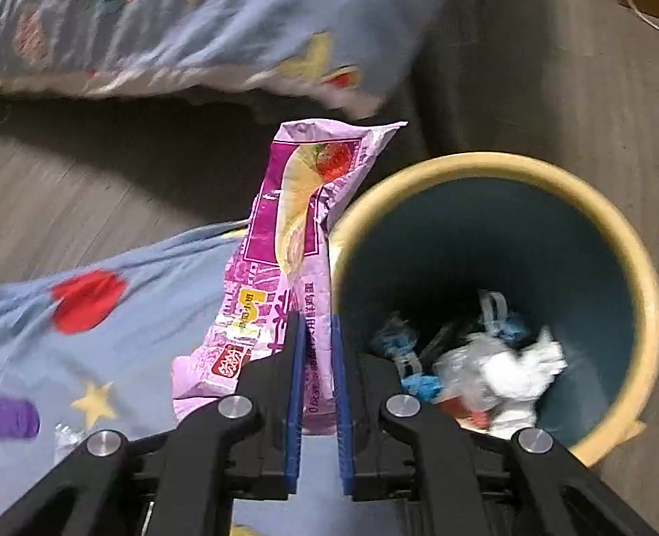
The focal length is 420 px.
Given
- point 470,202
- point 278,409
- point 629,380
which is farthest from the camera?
point 470,202

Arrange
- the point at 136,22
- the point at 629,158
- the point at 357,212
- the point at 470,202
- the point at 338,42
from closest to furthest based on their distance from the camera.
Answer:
the point at 338,42 < the point at 357,212 < the point at 470,202 < the point at 136,22 < the point at 629,158

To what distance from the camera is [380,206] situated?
0.319m

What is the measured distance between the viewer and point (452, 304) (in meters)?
0.452

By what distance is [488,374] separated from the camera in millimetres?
380

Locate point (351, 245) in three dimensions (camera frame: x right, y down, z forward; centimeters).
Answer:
(1.6, -1.6, 30.9)

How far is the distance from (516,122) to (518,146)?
6.0 cm

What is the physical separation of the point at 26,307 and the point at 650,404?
0.754m

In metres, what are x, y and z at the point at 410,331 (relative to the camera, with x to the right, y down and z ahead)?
(0.084, 0.068, 0.432)

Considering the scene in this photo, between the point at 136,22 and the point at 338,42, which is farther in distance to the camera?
the point at 136,22

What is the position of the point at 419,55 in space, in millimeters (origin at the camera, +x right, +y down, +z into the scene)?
(98, -225, 400)

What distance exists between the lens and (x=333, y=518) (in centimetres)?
24.3

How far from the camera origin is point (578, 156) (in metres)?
0.615

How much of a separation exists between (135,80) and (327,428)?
0.569 metres

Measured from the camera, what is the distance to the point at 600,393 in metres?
0.263

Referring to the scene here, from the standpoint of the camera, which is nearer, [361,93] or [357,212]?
[361,93]

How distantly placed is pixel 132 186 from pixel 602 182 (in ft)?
2.827

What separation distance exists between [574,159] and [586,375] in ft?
1.474

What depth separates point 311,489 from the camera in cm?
25.5

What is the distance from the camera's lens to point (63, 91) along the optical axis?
67.2 cm

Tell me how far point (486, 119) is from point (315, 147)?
0.650 metres

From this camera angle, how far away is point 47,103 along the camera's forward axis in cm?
100.4

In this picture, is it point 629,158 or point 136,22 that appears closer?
point 136,22
